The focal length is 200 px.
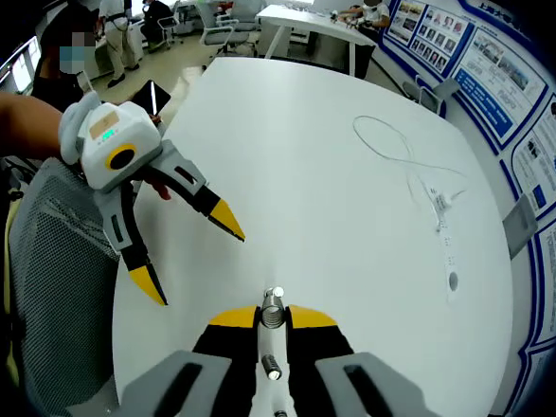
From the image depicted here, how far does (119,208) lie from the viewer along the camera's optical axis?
0.14 m

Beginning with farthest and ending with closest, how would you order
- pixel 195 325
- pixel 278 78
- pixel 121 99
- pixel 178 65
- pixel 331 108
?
pixel 178 65
pixel 121 99
pixel 278 78
pixel 331 108
pixel 195 325

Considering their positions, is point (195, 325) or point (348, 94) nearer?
point (195, 325)

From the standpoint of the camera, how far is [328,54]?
196.5cm

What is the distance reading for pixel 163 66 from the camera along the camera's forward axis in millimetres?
1860

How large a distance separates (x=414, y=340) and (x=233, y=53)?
114.10 inches

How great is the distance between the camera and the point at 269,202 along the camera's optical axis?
29.1cm

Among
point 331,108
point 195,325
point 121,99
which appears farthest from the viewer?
point 121,99

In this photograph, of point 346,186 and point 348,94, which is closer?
point 346,186

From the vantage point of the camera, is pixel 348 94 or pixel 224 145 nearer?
pixel 224 145

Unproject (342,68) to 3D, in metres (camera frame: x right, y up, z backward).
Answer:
(0.838, 1.803, -2.020)

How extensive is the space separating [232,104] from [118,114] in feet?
1.08

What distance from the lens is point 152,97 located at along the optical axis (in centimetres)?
62.2

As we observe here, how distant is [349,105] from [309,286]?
18.01 inches

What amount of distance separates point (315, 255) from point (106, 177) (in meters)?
0.26

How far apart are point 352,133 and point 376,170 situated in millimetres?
104

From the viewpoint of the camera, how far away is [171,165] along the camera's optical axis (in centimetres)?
17.3

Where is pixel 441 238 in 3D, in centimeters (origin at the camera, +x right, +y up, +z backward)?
(34.8, -6.1, -31.5)

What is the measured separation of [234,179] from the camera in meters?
0.30

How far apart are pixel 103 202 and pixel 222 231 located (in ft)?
0.52

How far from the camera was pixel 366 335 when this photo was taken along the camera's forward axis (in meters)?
0.22

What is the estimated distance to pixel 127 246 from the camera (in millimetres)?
145

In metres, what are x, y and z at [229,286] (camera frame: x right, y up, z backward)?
(-0.060, -0.097, -0.229)
